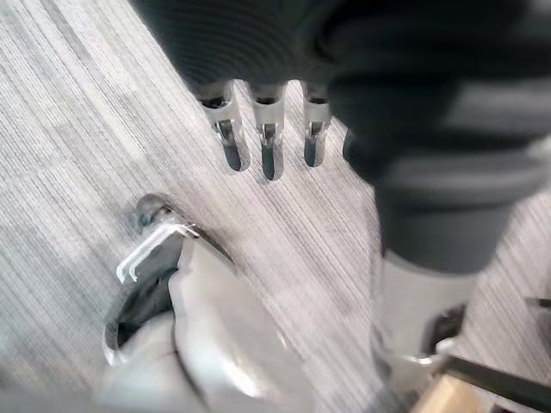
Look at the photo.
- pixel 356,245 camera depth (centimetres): 56.3
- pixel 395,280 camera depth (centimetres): 6.6
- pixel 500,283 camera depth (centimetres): 61.3
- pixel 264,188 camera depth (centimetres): 52.4
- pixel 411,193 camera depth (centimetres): 5.4
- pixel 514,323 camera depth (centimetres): 60.5
